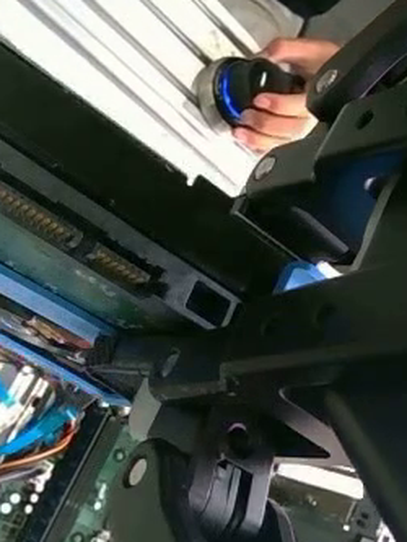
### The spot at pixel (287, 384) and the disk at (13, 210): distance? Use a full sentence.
As the crow flies, the spot at pixel (287, 384) to the disk at (13, 210) is 2.2 inches.

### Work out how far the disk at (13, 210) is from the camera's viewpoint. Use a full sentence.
The distance between the lens and the disk at (13, 210) is 4.3 inches.

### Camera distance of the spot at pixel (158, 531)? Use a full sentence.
The range from the camera to the spot at pixel (158, 531) is 3.6 inches.

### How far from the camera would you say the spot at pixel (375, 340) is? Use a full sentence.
The spot at pixel (375, 340) appears at a camera distance of 2.8 inches.

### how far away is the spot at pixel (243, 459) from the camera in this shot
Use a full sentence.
The camera is separated from the spot at pixel (243, 459) by 4.2 inches.

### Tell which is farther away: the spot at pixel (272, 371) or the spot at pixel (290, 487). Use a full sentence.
For the spot at pixel (272, 371) versus the spot at pixel (290, 487), the deeper object is the spot at pixel (290, 487).

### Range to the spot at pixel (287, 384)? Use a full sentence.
Seen from the camera, the spot at pixel (287, 384) lies at a depth of 3.5 inches.

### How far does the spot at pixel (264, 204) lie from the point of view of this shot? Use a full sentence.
The estimated depth of the spot at pixel (264, 204) from the camera is 5.0 inches.

